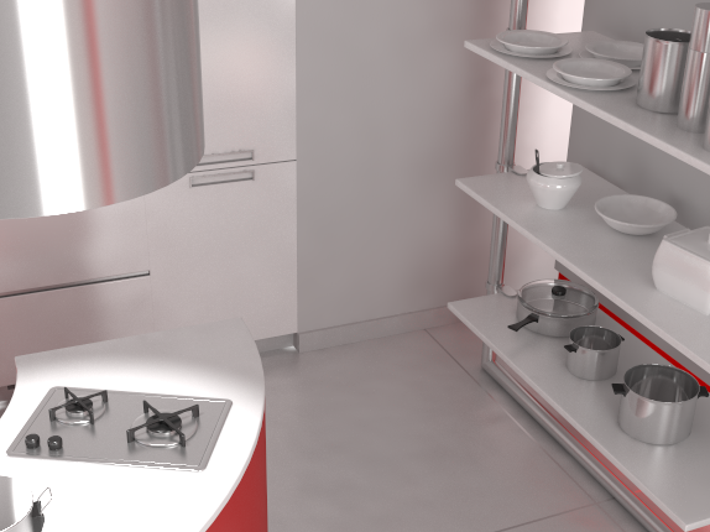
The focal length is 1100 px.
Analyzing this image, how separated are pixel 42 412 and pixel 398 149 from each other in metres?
2.22

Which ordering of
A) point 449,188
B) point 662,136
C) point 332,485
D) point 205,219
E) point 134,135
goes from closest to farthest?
point 134,135 < point 662,136 < point 332,485 < point 205,219 < point 449,188

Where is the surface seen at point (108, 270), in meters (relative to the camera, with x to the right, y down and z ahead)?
(-0.93, 0.02, 4.21)

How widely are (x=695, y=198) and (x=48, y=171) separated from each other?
2519 millimetres

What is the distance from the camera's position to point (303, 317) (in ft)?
15.3

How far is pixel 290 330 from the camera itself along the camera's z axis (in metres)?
4.65

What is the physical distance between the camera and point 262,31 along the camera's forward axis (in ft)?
13.4

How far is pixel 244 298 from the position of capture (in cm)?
450

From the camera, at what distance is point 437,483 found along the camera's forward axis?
3.87 meters

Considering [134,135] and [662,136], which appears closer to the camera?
[134,135]

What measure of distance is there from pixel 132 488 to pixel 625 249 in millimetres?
1818

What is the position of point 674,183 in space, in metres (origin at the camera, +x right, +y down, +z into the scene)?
(1.11, -0.29, 3.76)

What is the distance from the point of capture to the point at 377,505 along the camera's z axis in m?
3.75

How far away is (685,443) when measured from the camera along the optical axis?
339cm

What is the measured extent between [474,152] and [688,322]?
178 cm

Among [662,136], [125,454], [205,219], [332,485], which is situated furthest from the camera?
[205,219]

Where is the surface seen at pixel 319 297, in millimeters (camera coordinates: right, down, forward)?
(-147, 134, 4641)

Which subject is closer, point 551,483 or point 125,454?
point 125,454

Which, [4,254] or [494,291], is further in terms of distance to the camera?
[494,291]

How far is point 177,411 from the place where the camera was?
260 cm

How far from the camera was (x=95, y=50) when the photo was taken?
1.71m

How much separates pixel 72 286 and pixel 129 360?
1.41 m

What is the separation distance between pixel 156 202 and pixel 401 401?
1.22 metres
